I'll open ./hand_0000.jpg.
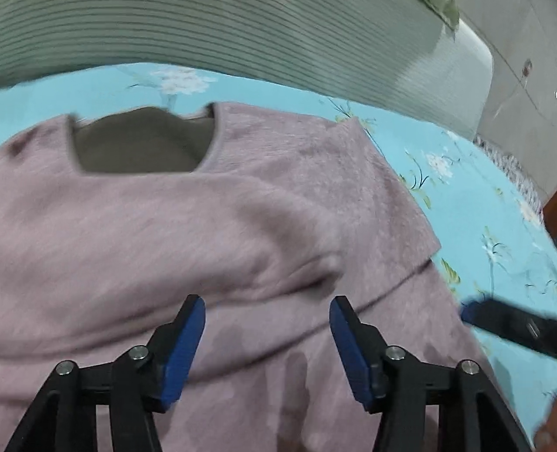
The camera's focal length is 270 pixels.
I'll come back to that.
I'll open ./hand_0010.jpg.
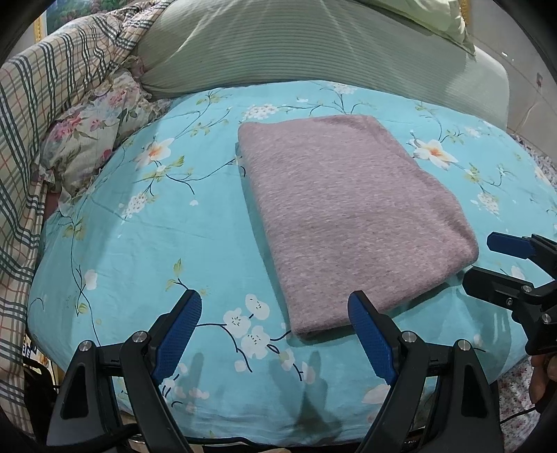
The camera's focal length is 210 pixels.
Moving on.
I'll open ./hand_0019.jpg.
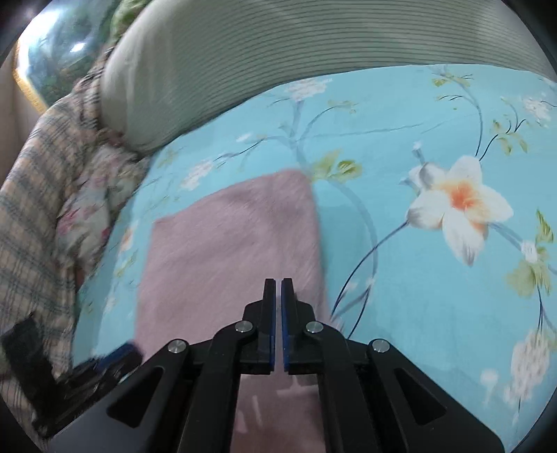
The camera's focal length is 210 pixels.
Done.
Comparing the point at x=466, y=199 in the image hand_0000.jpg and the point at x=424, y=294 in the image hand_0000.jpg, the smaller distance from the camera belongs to the point at x=424, y=294 in the image hand_0000.jpg.
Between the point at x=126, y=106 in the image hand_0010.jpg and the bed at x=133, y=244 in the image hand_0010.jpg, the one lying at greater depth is the point at x=126, y=106 in the image hand_0010.jpg.
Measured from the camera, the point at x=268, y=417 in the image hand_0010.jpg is 13 cm away.
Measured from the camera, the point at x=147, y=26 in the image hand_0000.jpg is 23 cm away.
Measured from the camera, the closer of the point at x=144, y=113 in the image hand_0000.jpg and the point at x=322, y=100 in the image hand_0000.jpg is the point at x=144, y=113 in the image hand_0000.jpg.
